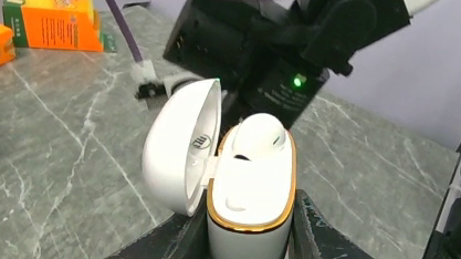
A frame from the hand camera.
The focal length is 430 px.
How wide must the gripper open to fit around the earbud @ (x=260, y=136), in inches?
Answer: That'd be about 0.6 inches.
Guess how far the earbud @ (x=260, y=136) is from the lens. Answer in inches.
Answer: It's about 5.0 inches away.
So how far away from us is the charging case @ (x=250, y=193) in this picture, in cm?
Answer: The charging case @ (x=250, y=193) sits about 11.3 centimetres away.
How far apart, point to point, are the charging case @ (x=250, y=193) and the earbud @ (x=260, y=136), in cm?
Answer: Close to 2.1 centimetres.
